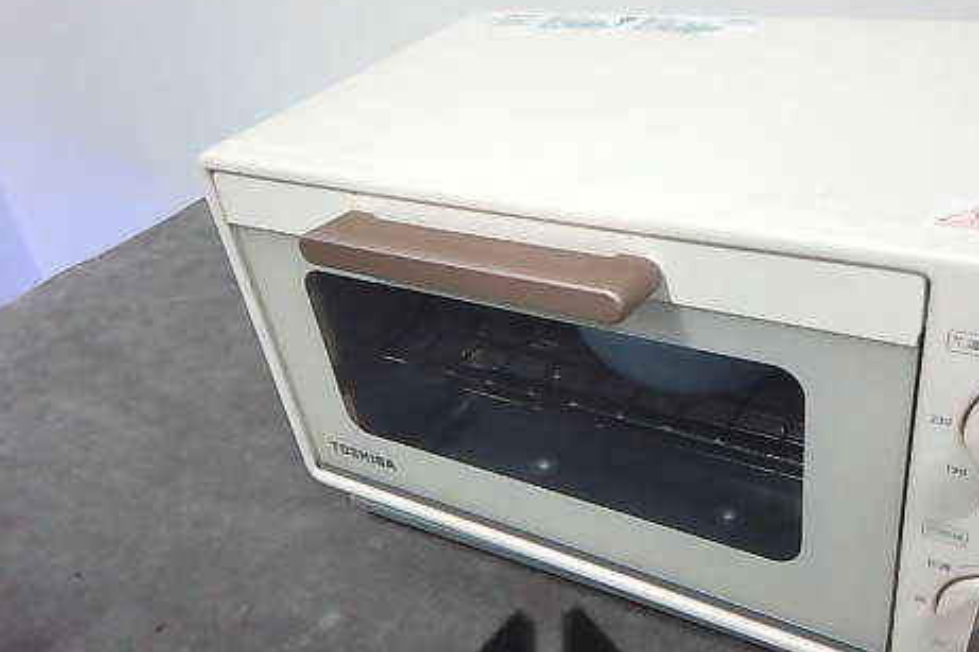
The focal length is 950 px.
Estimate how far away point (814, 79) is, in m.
0.381
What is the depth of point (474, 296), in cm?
32.2
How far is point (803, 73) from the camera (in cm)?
39.0
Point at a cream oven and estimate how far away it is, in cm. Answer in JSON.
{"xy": [778, 330], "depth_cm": 29.5}
